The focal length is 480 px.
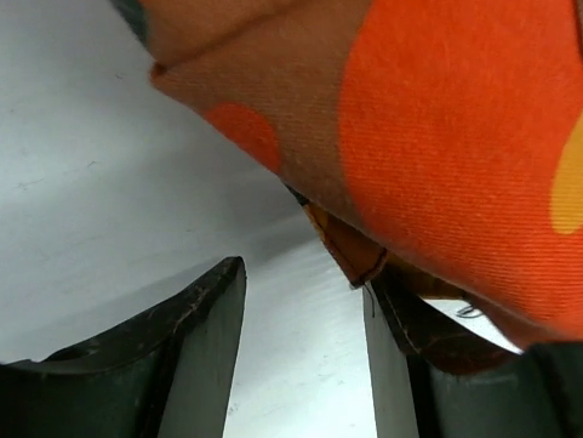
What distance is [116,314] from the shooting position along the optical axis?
15.8 cm

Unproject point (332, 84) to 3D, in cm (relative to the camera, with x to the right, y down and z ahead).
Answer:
(0.6, -2.0, 7.1)

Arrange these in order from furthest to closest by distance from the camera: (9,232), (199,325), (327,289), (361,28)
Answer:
(327,289) → (9,232) → (199,325) → (361,28)

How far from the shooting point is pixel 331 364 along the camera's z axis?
19.9 centimetres

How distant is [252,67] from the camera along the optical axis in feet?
0.231

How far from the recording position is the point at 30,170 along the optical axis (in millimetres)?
131

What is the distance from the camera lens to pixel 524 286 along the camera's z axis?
82mm

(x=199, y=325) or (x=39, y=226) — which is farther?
(x=39, y=226)

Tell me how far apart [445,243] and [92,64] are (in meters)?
0.100

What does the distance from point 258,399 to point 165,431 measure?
118mm

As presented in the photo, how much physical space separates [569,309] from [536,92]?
0.131 ft

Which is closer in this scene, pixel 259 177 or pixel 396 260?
pixel 396 260

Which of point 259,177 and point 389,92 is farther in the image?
point 259,177

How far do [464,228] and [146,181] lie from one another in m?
0.097

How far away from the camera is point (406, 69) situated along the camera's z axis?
2.77 inches

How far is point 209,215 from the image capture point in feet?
0.503

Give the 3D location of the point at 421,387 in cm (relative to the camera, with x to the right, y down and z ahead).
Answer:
(1.8, 2.3, 6.5)

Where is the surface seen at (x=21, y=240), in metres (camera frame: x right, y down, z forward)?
(-0.076, 0.006, 0.138)

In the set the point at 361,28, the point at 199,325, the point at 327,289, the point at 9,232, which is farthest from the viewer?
the point at 327,289

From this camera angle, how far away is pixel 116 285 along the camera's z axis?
153 millimetres

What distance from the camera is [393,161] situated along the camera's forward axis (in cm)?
7.6
